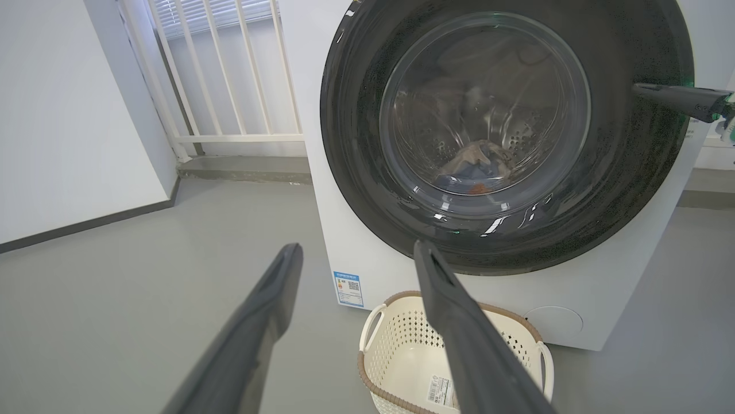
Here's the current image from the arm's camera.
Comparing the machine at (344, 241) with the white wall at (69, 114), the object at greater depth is the white wall.
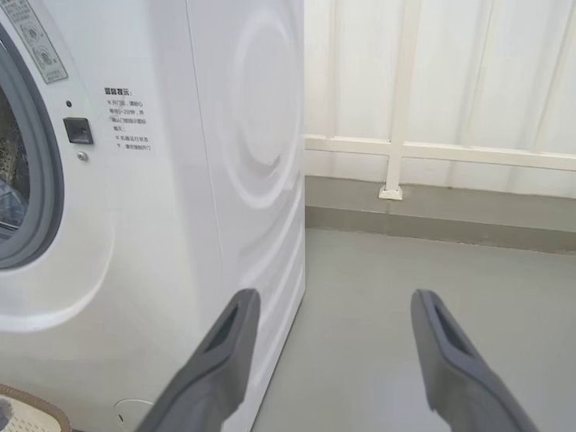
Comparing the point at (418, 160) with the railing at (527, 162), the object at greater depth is the point at (418, 160).
